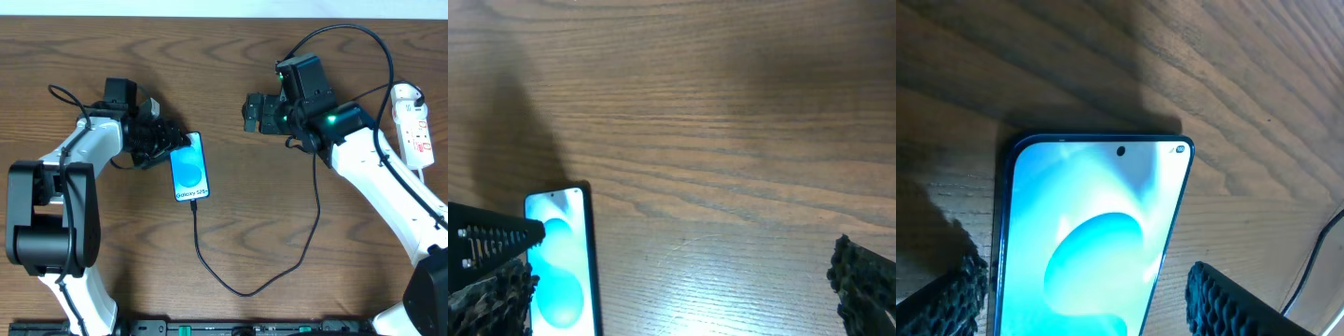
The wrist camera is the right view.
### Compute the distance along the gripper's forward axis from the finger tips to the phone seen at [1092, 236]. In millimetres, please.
16 millimetres from the fingertips.

